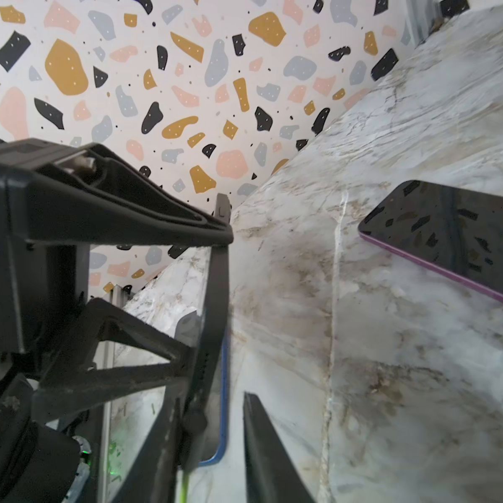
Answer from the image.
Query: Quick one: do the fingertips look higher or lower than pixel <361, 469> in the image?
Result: higher
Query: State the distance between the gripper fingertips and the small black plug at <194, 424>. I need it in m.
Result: 0.009 m
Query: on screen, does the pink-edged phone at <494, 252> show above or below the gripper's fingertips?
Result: above
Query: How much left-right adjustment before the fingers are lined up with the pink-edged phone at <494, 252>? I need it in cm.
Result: right by 18.5 cm
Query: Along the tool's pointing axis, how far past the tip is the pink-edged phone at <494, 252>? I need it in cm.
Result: 10.5 cm
